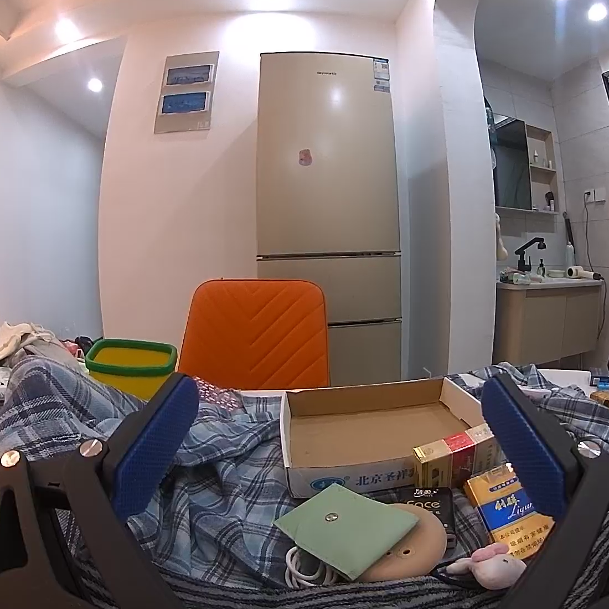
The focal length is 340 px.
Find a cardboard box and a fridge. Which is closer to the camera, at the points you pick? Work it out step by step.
Cardboard box: pixel (355, 437), depth ≈ 39.3 cm
Fridge: pixel (327, 214), depth ≈ 118.7 cm
Depths: 39.3 < 118.7
Answer: cardboard box
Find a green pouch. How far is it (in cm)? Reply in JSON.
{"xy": [342, 527], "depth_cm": 19.8}
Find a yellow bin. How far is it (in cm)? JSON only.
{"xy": [124, 357], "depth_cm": 44.6}
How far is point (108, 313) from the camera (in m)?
1.52
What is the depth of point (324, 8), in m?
1.59
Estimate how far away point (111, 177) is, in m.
1.48
